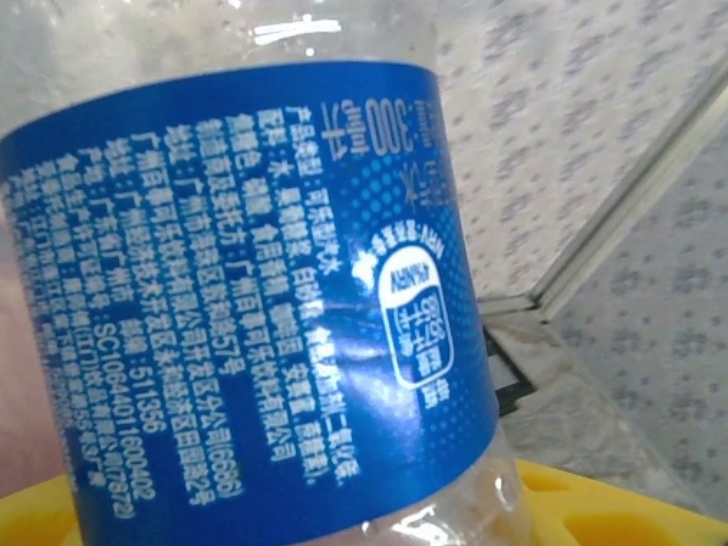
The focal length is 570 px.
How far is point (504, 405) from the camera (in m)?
0.646
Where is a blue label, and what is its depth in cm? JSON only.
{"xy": [239, 239], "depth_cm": 5.6}
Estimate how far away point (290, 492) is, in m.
0.057
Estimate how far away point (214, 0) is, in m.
0.067
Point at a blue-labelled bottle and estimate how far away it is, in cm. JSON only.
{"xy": [221, 163], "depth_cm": 5.6}
